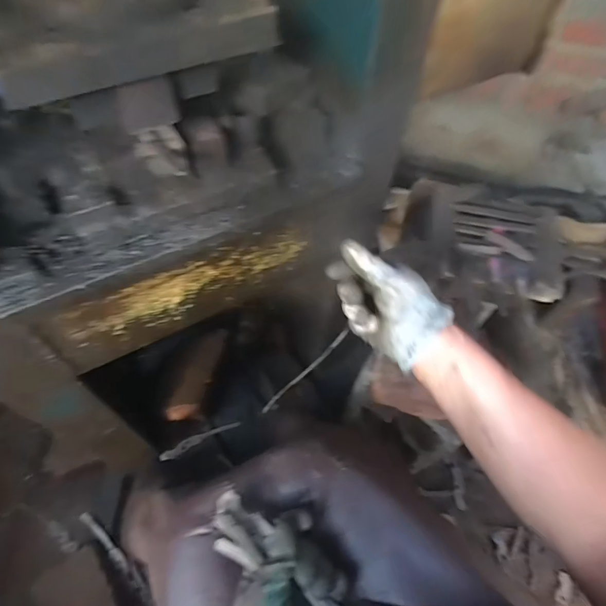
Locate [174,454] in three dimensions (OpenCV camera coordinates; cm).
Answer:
(-27.9, 32.8, 86.8)

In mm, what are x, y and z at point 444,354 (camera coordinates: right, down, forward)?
(125, 45, 352)

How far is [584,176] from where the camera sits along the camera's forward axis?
1.17 metres

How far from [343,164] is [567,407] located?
50.4cm

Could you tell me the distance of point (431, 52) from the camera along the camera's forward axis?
0.43 meters

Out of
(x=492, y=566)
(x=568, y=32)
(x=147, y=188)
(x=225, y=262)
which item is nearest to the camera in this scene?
(x=147, y=188)

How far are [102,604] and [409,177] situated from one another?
132.6 cm

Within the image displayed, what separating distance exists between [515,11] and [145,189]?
456 mm

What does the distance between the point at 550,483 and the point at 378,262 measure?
0.736 ft

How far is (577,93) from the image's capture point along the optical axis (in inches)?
42.88

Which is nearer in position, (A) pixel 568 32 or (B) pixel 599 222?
(A) pixel 568 32

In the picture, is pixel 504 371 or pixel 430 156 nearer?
pixel 504 371

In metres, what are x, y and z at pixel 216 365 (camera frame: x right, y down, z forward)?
(-0.206, 0.148, 0.952)

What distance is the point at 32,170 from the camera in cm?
36.3

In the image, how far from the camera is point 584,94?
108.3 cm

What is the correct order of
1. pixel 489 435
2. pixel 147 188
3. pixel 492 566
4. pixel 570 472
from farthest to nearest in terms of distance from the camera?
pixel 492 566
pixel 147 188
pixel 489 435
pixel 570 472

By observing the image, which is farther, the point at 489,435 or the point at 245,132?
the point at 245,132

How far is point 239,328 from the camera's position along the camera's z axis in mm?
1047

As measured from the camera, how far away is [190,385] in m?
0.91

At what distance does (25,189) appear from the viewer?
36.8 cm

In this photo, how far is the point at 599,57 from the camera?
1.07 meters

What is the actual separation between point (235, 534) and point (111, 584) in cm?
55.9

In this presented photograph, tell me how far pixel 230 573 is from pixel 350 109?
0.50 m
